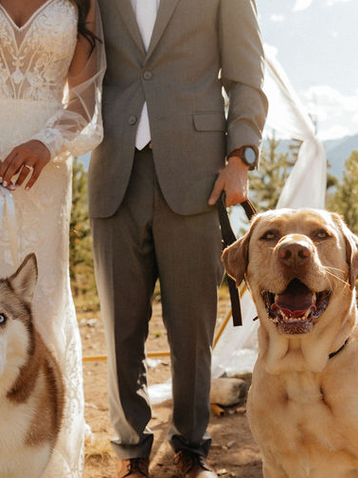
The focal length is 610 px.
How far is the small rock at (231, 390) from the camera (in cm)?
510.9
